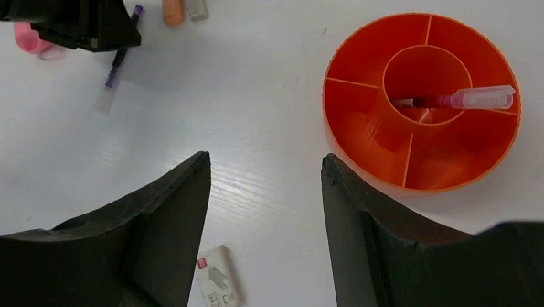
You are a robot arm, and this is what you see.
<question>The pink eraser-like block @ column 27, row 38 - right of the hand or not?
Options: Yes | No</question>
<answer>No</answer>
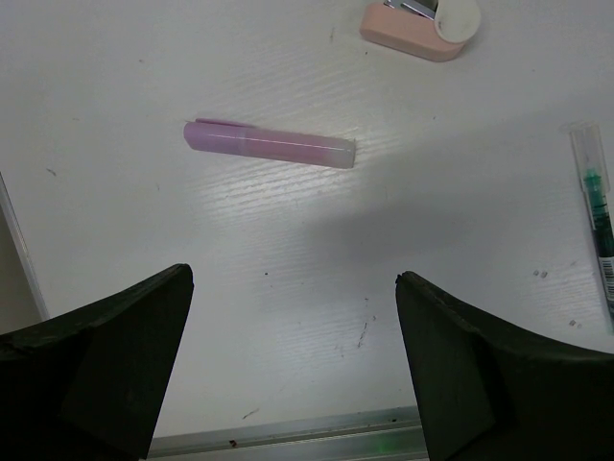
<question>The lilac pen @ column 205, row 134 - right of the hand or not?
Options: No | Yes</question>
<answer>No</answer>
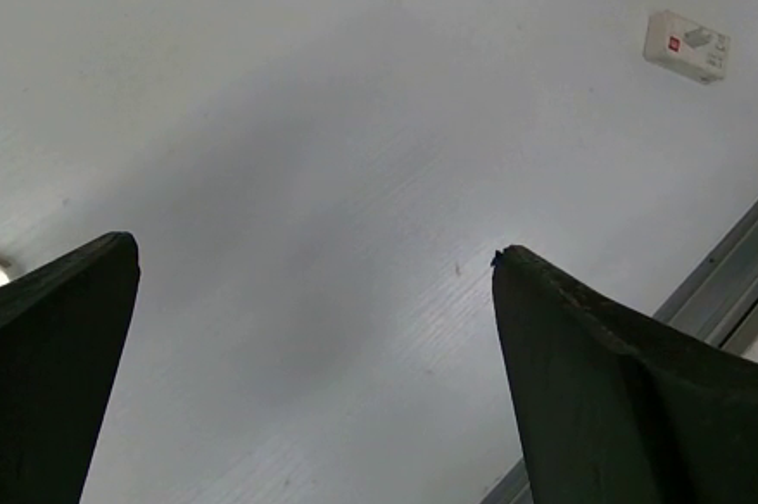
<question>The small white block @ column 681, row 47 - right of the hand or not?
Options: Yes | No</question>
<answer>Yes</answer>
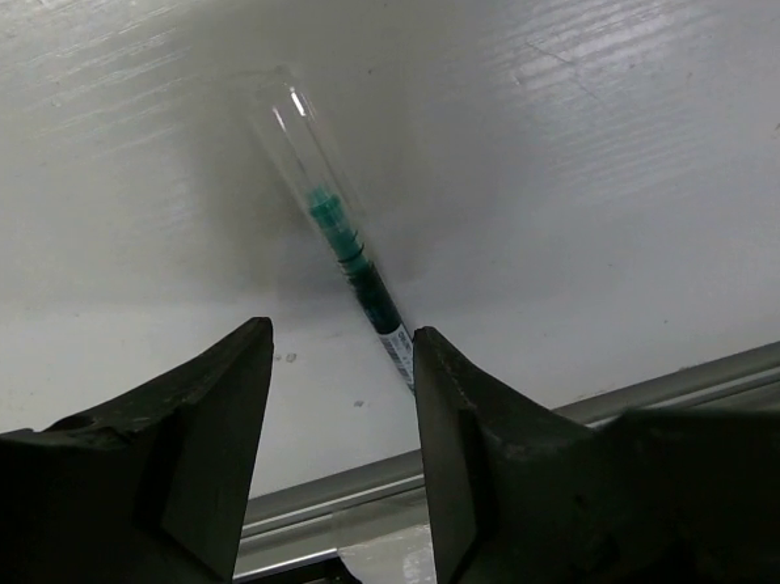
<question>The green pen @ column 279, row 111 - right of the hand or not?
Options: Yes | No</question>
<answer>No</answer>
